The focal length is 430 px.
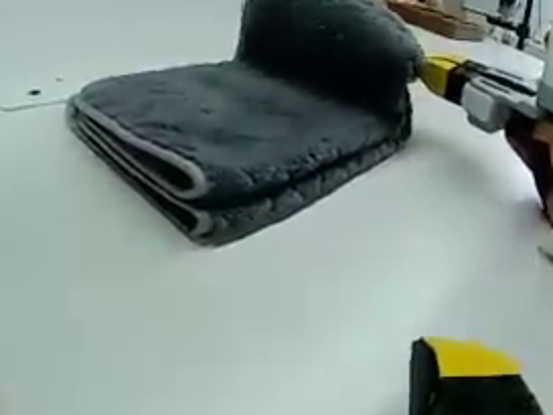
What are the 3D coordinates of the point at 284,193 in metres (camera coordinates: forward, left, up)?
(0.220, -0.004, 0.007)

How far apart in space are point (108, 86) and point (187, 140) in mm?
89

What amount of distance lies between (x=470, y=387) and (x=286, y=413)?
64mm

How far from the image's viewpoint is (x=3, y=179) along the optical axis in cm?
19.5

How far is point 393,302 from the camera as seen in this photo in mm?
187

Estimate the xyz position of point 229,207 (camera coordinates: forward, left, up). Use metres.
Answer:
(0.197, 0.021, 0.000)

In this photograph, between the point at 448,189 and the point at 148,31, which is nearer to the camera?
the point at 448,189

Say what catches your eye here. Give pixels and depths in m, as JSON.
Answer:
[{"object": "gray towel", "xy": [323, 27], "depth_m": 0.312}, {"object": "small white card", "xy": [33, 94], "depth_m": 0.291}, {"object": "grey folded towel", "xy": [229, 134], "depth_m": 0.225}]

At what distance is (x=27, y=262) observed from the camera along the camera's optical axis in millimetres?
155

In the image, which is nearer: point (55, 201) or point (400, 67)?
point (55, 201)

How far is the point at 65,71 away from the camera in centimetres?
34.0

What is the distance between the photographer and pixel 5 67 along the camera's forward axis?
1.082ft

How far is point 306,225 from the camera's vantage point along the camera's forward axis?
22.2cm

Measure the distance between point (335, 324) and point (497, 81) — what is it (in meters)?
0.264

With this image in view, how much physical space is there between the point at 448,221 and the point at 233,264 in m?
0.145

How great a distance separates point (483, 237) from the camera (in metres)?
0.248

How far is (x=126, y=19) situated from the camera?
0.562 m

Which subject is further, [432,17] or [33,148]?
[432,17]
